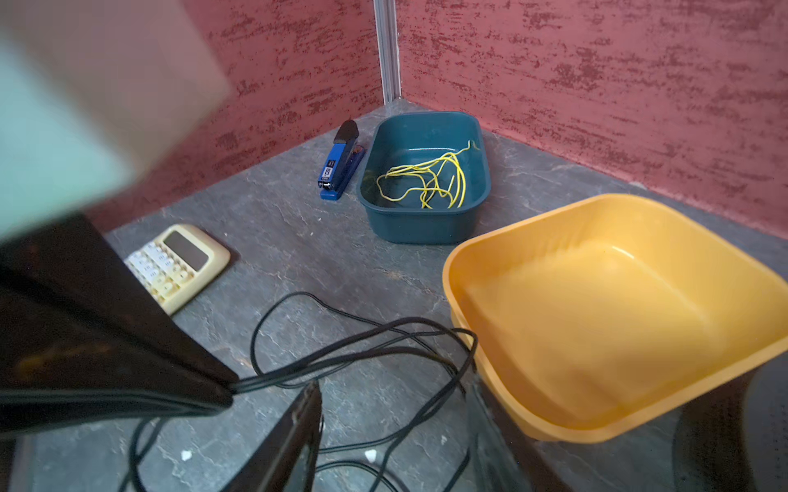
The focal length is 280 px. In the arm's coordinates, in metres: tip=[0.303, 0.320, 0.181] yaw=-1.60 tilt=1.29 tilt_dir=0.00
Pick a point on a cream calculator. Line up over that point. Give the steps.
Cream calculator: at (179, 262)
Where the gripper would land: (413, 484)
Gap right in the picture ≈ -0.289 m
Gap up in the picture ≈ 0.217 m
Picture right, in the arm's axes = (cos(yaw), sin(yaw)) = (cos(-1.60), sin(-1.60)) = (-0.029, -1.000)
Picture up, in the arm's axes = (-sin(yaw), cos(yaw)) = (1.000, -0.029)
Move = gap right × picture right + gap up × picture up = -0.289 × (-0.029, -1.000) + 0.217 × (1.000, -0.029) = (0.225, 0.283) m
Goal = tip + move = (0.303, 0.320) + (0.225, 0.283) = (0.528, 0.603) m
Length of the move = √(0.225² + 0.283²) = 0.362 m
Lined up before the move (within 0.02 m)? 0.362 ≥ 0.02, so no
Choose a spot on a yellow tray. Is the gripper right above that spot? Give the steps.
Yellow tray: at (619, 311)
Where the gripper would land: (413, 484)
Gap right in the picture ≈ 0.215 m
Gap up in the picture ≈ 0.118 m
Picture right, in the arm's axes = (cos(yaw), sin(yaw)) = (cos(-1.60), sin(-1.60)) = (-0.029, -1.000)
Picture up, in the arm's axes = (-sin(yaw), cos(yaw)) = (1.000, -0.029)
Move = gap right × picture right + gap up × picture up = 0.215 × (-0.029, -1.000) + 0.118 × (1.000, -0.029) = (0.112, -0.218) m
Goal = tip + move = (0.303, 0.320) + (0.112, -0.218) = (0.415, 0.102) m
Length of the move = √(0.112² + (-0.218)²) = 0.245 m
Lined up (within 0.02 m)? 0.245 ≥ 0.02, so no
